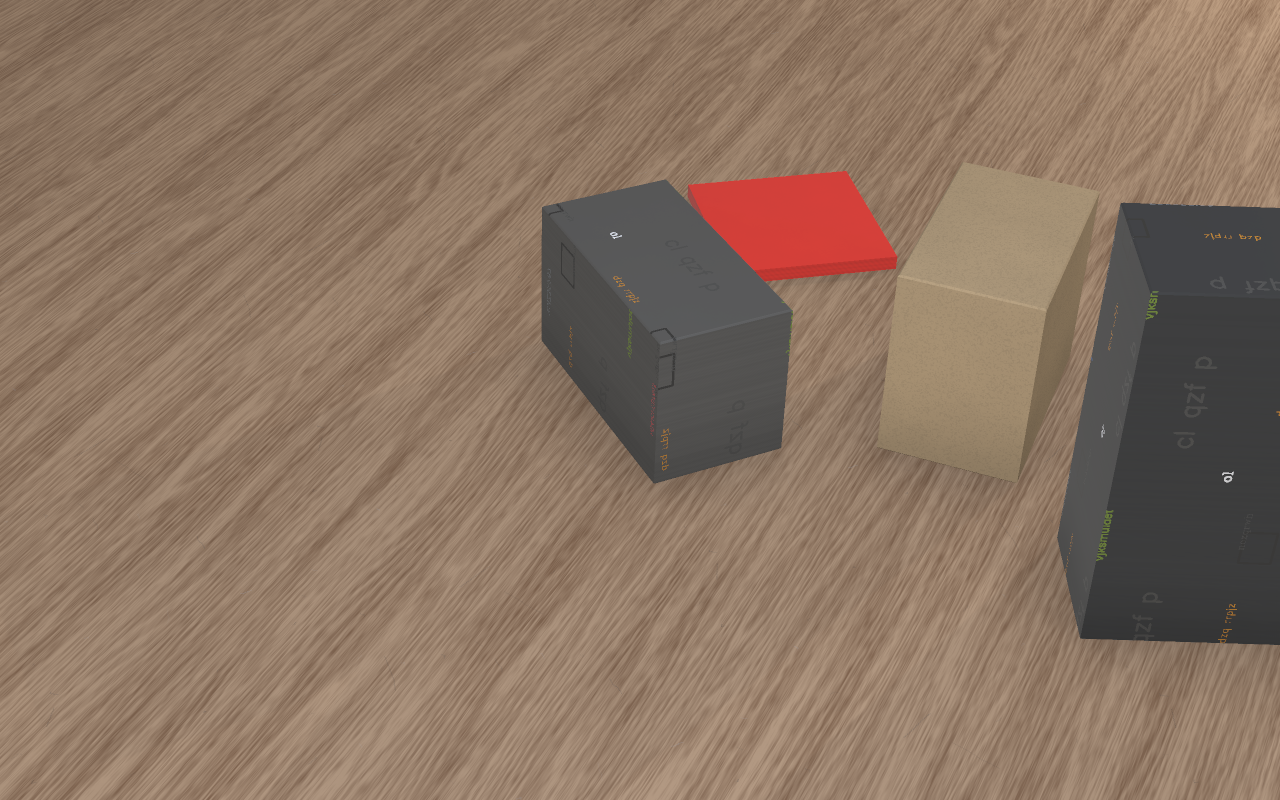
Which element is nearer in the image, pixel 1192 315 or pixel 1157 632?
pixel 1192 315

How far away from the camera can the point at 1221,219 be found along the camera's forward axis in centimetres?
81.6

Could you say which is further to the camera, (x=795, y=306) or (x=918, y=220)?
(x=918, y=220)

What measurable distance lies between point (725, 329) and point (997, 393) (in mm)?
124

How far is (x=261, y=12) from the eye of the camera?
1.317 meters

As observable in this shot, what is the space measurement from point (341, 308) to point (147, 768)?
317 millimetres

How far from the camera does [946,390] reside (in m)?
0.941

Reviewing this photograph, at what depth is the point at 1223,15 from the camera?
53.38 inches

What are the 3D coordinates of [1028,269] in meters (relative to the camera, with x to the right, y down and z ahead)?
(0.169, -0.057, 0.925)

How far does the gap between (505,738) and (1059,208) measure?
35.9 cm

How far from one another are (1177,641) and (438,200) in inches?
18.57

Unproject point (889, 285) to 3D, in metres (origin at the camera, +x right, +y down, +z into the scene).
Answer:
(0.127, -0.058, 1.086)

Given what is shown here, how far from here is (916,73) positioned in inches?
50.30

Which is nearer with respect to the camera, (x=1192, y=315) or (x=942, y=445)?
(x=1192, y=315)

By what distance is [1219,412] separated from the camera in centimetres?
80.3

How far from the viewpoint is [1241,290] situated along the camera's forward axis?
0.775m

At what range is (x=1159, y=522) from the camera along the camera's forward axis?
2.740 ft

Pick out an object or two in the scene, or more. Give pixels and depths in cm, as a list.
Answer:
- tile [796, 225]: 111.6 cm
